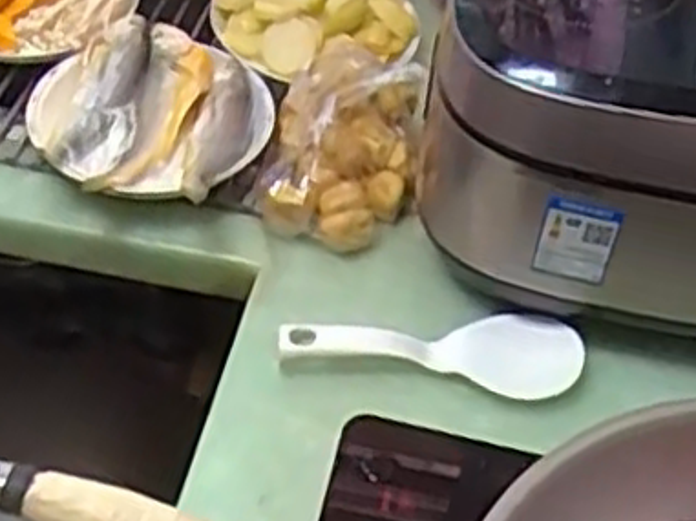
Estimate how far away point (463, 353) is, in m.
0.729
